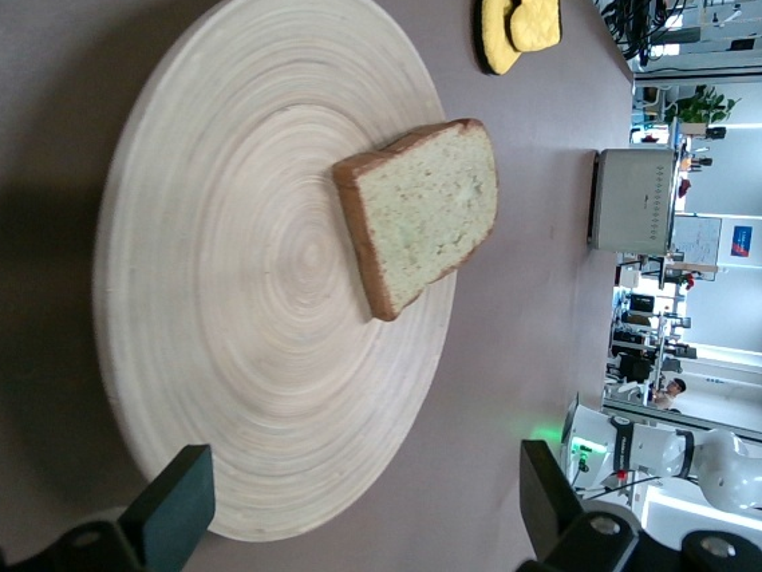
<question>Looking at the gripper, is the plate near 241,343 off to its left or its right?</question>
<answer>left</answer>
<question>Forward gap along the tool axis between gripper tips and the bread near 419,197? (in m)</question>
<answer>0.204 m</answer>
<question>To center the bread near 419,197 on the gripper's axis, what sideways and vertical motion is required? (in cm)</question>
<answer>2.2 cm right, 8.5 cm up</answer>
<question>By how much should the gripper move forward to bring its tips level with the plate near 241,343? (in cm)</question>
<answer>10.4 cm</answer>
